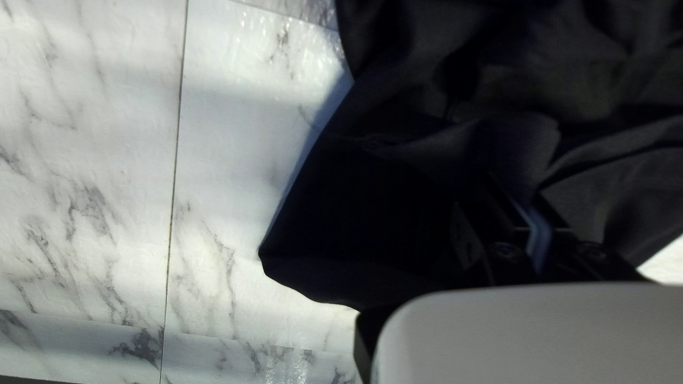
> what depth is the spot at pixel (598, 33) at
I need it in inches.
5.6 in
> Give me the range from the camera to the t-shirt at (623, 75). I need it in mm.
186 mm
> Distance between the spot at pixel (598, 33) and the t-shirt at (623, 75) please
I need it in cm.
5.7 cm
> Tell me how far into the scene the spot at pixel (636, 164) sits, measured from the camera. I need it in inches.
8.3 in
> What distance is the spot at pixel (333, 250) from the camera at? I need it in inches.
10.6 in
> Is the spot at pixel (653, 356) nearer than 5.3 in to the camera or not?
yes
